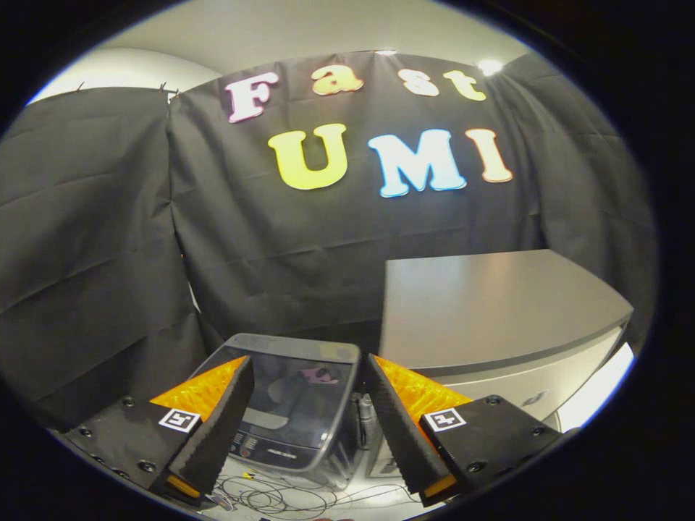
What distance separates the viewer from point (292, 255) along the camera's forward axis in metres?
0.951

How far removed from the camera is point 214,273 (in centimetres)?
88.5

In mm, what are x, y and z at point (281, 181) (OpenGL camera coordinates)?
(-262, 375, -901)

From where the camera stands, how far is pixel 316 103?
32.25 inches

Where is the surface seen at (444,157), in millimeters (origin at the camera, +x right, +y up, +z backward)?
(417, 487, -841)

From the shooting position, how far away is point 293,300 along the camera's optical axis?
97.8 centimetres

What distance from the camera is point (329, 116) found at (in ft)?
2.753

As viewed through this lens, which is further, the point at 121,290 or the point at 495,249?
the point at 495,249

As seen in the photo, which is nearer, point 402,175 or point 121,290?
point 121,290

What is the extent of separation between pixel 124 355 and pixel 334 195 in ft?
3.592

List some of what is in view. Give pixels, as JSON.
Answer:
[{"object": "dark glass lid", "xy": [294, 404]}]

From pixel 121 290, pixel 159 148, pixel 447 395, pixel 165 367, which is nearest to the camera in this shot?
pixel 447 395

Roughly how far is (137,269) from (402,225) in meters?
1.048

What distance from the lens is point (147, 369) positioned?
1.822ft

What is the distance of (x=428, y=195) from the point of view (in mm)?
886

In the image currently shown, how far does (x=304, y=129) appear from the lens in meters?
0.855

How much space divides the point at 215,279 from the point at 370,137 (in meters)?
0.946

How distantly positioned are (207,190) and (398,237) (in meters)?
0.820
